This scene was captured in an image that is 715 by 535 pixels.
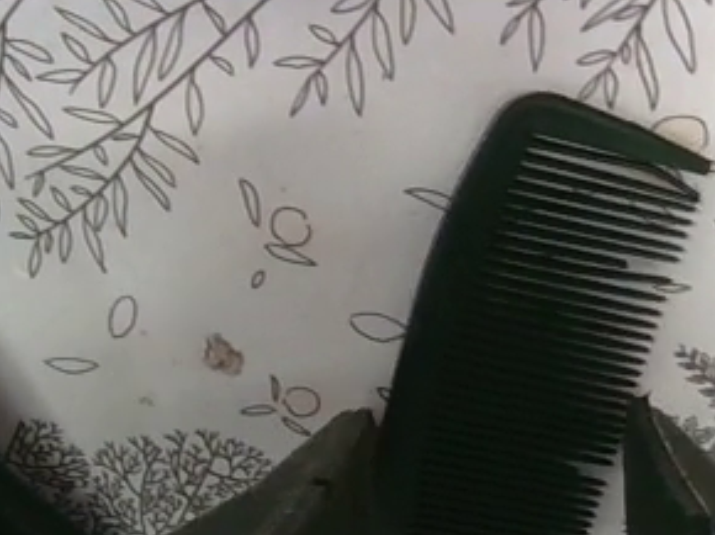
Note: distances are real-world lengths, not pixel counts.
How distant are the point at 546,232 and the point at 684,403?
0.116 ft

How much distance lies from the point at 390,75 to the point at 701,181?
4.5cm

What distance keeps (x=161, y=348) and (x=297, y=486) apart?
5.0 cm

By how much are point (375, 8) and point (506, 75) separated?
19 millimetres

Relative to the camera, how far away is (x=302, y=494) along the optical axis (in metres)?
0.109

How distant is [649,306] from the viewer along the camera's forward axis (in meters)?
0.138

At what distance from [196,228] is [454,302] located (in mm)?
39

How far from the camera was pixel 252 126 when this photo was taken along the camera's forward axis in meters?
0.138

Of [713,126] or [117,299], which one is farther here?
[117,299]

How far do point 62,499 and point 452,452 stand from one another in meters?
0.065

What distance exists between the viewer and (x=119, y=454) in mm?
161

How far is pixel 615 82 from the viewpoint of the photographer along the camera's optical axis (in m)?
0.128

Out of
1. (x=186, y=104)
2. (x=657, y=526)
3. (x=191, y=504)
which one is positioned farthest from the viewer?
(x=191, y=504)

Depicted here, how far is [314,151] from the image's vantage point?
0.138 m

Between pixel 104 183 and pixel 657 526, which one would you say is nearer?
pixel 657 526

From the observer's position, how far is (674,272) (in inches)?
5.35

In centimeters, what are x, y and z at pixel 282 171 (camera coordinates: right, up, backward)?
(-1.0, 1.3, -14.0)

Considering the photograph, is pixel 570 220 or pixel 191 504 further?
pixel 191 504

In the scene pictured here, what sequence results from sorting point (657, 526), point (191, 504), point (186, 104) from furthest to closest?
point (191, 504) → point (186, 104) → point (657, 526)

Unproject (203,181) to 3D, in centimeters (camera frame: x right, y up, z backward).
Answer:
(-2.1, 1.2, -14.2)

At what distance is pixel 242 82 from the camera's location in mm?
136

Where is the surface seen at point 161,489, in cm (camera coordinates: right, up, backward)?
(-3.1, -3.6, -16.2)

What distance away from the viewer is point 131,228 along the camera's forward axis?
14.7 centimetres
